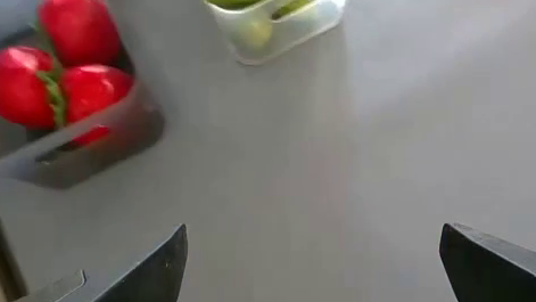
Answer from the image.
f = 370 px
Suppose the picture is shown in a mirror. Does the red tomato at 76,21 then appear on the left?
[A] no
[B] yes
A
Should a person facing the camera turn left to look at the red tomato at 76,21?
[A] no
[B] yes
A
